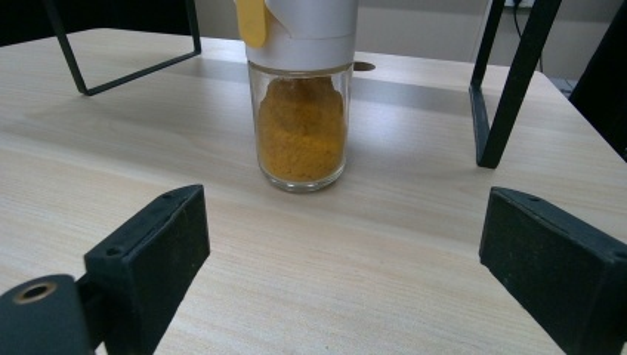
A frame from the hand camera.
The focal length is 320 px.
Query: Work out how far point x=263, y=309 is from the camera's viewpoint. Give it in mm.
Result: 120
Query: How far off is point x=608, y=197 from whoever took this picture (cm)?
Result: 18.0
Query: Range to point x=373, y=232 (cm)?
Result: 15.3
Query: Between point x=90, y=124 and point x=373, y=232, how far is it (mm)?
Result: 225
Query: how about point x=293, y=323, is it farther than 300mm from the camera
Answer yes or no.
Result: no
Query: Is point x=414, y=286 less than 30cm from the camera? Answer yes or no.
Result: yes
